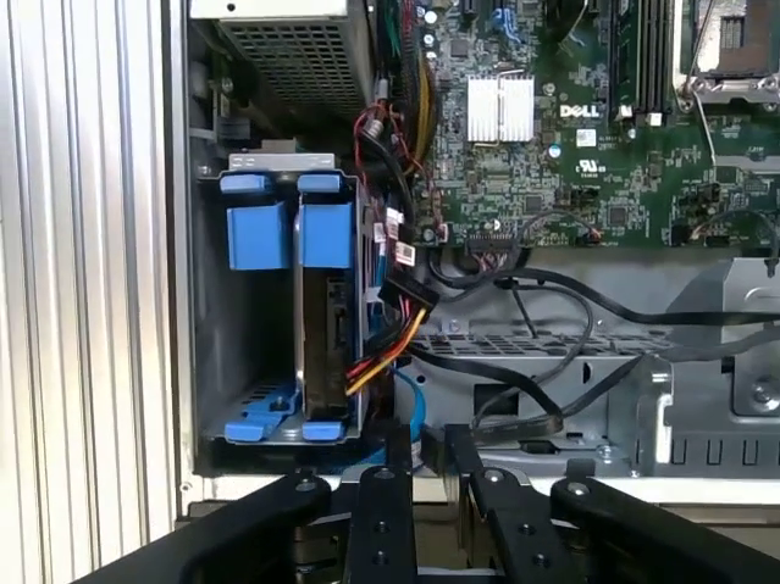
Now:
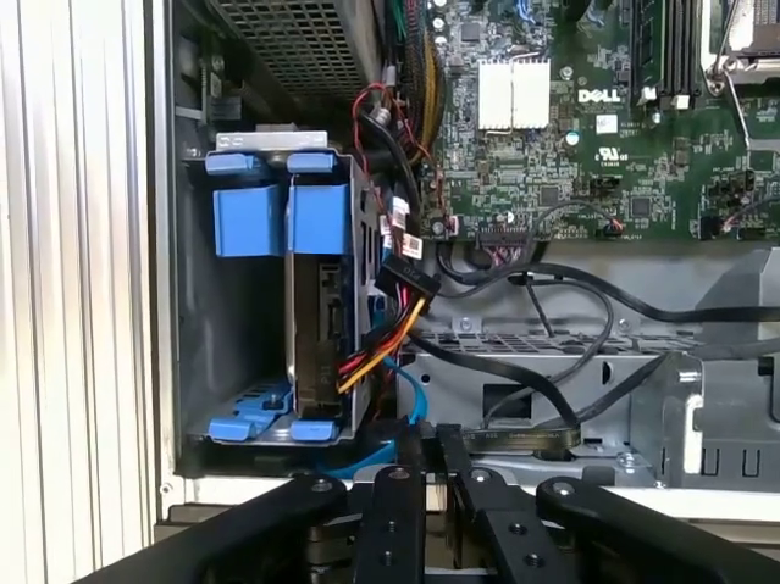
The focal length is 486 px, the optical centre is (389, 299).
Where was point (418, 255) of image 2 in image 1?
[411, 262]
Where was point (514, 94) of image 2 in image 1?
[501, 109]
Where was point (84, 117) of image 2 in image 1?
[79, 123]
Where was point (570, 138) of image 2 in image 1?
[552, 151]
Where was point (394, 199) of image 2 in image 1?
[389, 209]
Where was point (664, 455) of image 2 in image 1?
[638, 447]
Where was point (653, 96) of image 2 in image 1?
[629, 114]
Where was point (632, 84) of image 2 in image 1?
[610, 101]
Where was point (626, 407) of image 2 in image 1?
[604, 404]
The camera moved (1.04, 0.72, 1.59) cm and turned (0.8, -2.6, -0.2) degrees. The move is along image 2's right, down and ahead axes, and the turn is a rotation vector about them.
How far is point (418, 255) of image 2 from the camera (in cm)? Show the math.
Same point in image 1: (411, 262)
Lens distortion: small
Corrected for the turn = (411, 262) rotated by (-0.8, 2.6, 0.2) degrees = (433, 269)
Shift in x = 433 - 418 = 15 px
Pixels from centre = 433 - 389 = 44 px
Depth = (focal length * move right - pixels from centre * move ahead) / shift = (486 * 1.04 - 44 * 1.59) / 15 = (505.44 - 69.96) / 15 = 435.48 / 15 = 29.0 cm
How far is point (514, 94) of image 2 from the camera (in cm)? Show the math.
Same point in image 1: (501, 109)
Lens distortion: small
Corrected for the turn = (501, 109) rotated by (-0.8, 2.6, 0.2) degrees = (524, 115)
Shift in y = 115 - 94 = 21 px
Pixels from centre = 115 - 299 = -184 px
Depth = (focal length * move down - pixels from centre * move ahead) / shift = (486 * 0.72 - (-184) * 1.59) / 21 = (349.92 - (-292.56)) / 21 = 642.48 / 21 = 30.6 cm
